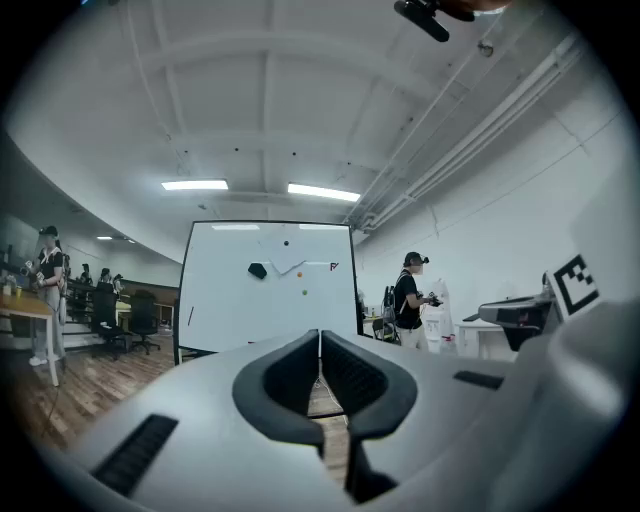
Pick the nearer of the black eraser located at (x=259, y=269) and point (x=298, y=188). black eraser located at (x=259, y=269)
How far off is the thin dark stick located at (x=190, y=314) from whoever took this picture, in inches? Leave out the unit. 30.5
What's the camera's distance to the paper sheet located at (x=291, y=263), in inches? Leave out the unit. 38.5
